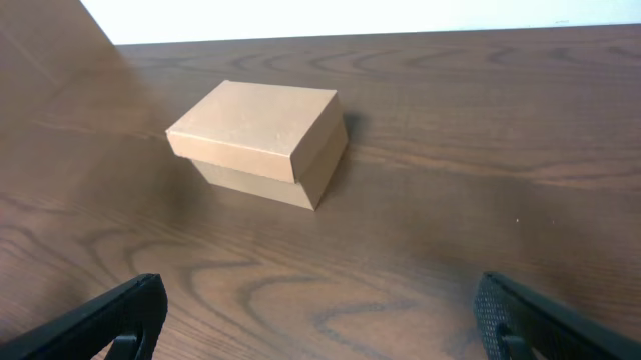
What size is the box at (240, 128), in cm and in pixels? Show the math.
Real size ~ 22.4 cm
Endpoints: (186, 114), (341, 154)
Apparent size = sqrt((341 - 186)**2 + (154 - 114)**2) = 160 px
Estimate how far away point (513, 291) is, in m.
0.079
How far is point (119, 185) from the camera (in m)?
0.572
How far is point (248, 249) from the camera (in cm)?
43.0
